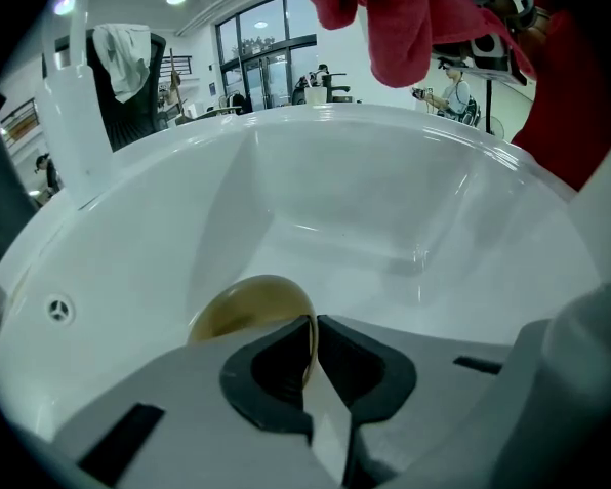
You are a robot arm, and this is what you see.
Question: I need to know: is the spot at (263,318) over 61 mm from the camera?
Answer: Yes

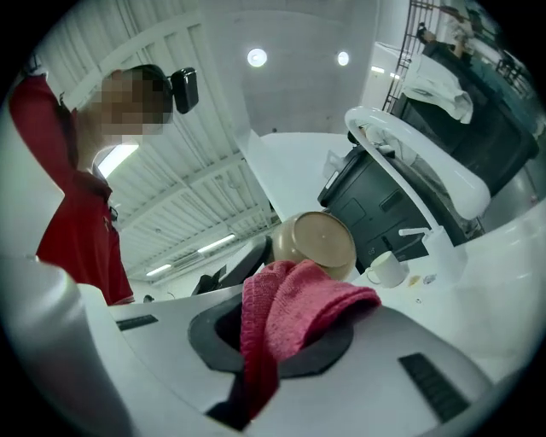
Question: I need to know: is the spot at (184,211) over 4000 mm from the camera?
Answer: No

